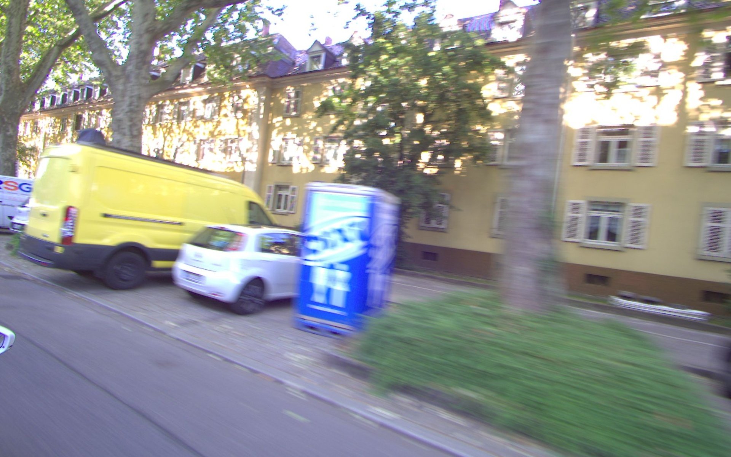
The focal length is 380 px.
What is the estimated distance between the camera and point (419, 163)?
15.6 meters

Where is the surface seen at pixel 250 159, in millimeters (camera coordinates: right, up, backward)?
(-7501, 4901, -24220)

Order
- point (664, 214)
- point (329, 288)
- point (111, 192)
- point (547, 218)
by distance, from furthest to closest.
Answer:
point (664, 214) > point (111, 192) > point (329, 288) > point (547, 218)

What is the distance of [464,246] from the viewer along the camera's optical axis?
17.2m

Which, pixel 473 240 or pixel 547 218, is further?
pixel 473 240

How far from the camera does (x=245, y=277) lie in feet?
20.4

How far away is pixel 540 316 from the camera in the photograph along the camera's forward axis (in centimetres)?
455

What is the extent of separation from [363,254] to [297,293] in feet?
7.65

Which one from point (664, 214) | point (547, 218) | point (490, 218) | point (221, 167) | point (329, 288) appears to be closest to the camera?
point (547, 218)

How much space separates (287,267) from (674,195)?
1411cm

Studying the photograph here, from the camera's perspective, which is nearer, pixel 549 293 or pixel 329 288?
pixel 549 293

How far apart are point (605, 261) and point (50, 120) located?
5353 cm

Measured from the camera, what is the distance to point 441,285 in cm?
1295

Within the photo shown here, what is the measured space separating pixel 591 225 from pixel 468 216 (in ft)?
15.9

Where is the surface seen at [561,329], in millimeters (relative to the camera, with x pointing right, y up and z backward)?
(2183, -979, -4216)

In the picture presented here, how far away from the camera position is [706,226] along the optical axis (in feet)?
42.3

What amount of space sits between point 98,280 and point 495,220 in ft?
47.0

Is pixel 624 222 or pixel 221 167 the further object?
pixel 221 167

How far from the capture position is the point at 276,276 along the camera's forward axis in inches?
268

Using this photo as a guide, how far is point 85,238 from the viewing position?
646 centimetres

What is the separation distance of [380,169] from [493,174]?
538 centimetres

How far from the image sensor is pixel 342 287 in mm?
5626

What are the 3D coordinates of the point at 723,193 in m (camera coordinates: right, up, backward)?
(12.06, 1.47, -12.71)
